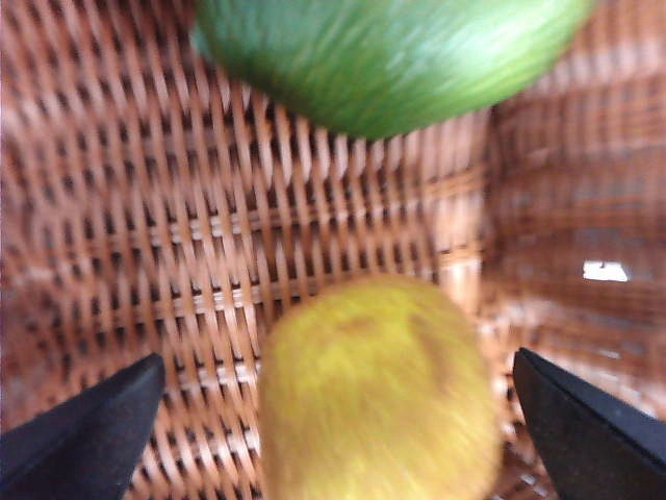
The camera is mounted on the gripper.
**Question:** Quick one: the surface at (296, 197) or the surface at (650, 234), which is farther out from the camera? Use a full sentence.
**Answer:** Ranking the surface at (650, 234) and the surface at (296, 197) by depth, the farther comes out as the surface at (296, 197).

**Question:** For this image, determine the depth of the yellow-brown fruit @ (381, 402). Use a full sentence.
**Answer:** Along the camera's viewing axis, the yellow-brown fruit @ (381, 402) is 9.4 cm out.

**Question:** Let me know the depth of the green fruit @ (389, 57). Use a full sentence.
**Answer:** The green fruit @ (389, 57) is at a depth of 8.9 cm.

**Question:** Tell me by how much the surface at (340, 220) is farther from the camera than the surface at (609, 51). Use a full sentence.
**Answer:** From the camera, the surface at (340, 220) is more distant than the surface at (609, 51) by 3.3 cm.

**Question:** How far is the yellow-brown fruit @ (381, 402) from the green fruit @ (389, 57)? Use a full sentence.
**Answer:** The direct distance between the yellow-brown fruit @ (381, 402) and the green fruit @ (389, 57) works out to 6.7 cm.

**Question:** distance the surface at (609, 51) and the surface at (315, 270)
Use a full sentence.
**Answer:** As the crow flies, the surface at (609, 51) to the surface at (315, 270) is 8.9 cm.

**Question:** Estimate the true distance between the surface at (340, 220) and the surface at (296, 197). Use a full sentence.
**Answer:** The Euclidean distance from the surface at (340, 220) to the surface at (296, 197) measures 1.4 cm.

